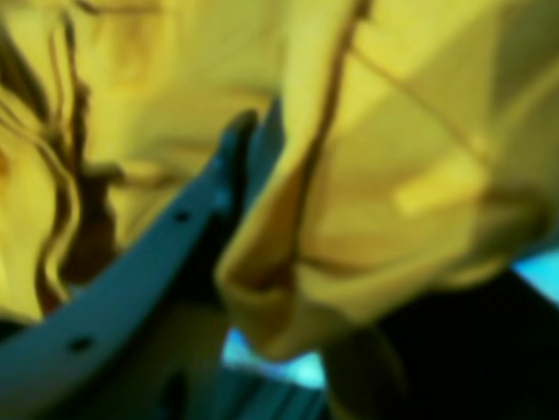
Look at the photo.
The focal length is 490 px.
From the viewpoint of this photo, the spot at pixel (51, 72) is 175 mm away.
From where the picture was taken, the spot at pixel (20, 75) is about 179 mm away.
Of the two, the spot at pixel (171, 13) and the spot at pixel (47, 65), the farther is the spot at pixel (47, 65).
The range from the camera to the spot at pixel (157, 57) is 157 mm.
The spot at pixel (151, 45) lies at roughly 157 mm from the camera.
